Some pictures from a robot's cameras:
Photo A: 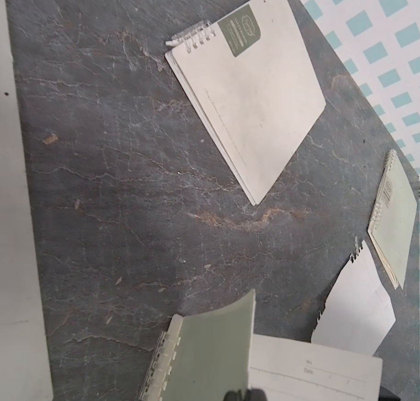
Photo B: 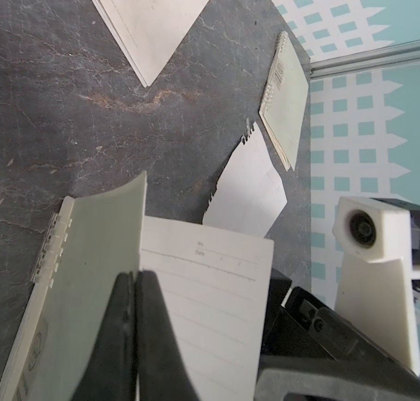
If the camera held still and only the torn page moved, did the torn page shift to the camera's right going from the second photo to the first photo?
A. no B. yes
B
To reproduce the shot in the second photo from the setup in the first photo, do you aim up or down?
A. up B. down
B
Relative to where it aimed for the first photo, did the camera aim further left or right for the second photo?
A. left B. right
B
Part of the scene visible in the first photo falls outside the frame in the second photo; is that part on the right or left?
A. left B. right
A
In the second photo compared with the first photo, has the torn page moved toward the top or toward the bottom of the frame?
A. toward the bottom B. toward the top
B
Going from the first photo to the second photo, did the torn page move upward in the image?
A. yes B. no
A
